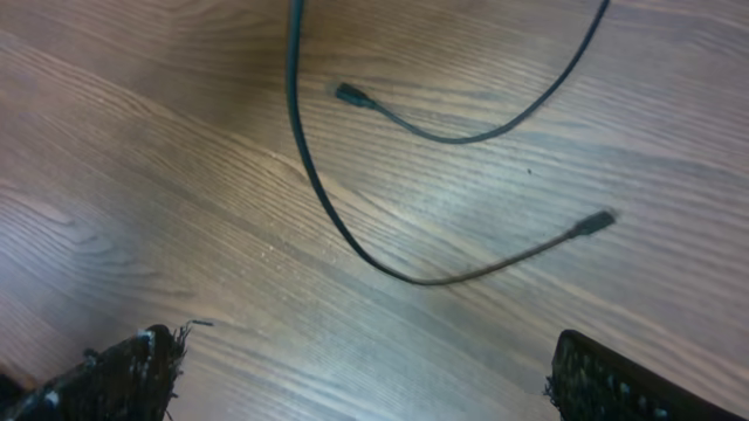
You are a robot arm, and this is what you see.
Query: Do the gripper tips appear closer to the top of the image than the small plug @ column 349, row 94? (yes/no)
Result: No.
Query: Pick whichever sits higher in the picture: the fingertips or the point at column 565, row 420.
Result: The fingertips.
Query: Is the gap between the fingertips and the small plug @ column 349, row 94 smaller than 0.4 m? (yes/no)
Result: Yes.
